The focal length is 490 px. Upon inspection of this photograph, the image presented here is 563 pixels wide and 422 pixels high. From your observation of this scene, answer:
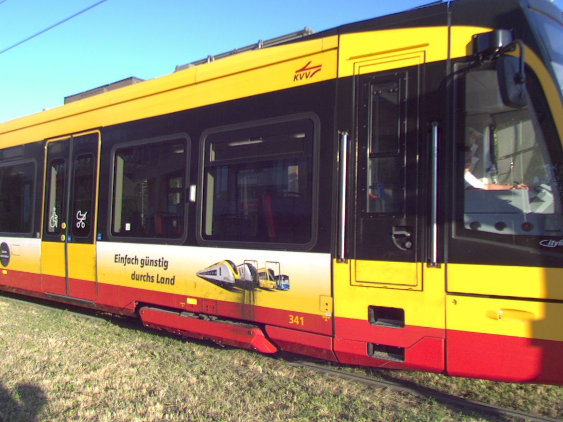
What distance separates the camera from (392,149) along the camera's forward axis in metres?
4.12

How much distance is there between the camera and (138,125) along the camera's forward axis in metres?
6.11

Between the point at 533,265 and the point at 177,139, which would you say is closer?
the point at 533,265

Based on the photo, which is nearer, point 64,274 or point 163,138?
point 163,138

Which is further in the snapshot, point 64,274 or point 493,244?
point 64,274

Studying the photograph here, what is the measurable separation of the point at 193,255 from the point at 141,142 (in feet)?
5.50

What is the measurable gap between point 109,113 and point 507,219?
4935 millimetres

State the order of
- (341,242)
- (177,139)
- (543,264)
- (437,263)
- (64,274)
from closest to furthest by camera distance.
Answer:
(543,264), (437,263), (341,242), (177,139), (64,274)

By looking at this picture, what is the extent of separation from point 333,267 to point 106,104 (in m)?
3.98

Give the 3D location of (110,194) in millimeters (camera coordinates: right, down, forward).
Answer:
(-2263, -218, 6231)

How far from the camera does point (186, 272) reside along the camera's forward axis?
5348mm

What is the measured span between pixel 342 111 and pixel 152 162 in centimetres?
471

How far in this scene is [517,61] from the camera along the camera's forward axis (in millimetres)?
3592

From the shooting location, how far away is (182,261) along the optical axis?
17.7 ft

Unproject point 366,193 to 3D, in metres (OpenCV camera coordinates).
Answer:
(0.71, -0.15, 4.24)

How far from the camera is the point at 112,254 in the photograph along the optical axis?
617 centimetres

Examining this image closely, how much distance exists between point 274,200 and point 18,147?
5313 mm

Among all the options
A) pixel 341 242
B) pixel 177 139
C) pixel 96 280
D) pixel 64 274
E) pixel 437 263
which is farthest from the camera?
pixel 64 274

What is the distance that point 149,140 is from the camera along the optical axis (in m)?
5.87

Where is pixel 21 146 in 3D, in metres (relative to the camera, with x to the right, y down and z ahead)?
(-4.46, -1.08, 7.93)

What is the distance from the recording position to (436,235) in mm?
3942

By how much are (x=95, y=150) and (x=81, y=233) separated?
1.16 meters

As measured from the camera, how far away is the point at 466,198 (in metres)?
3.96
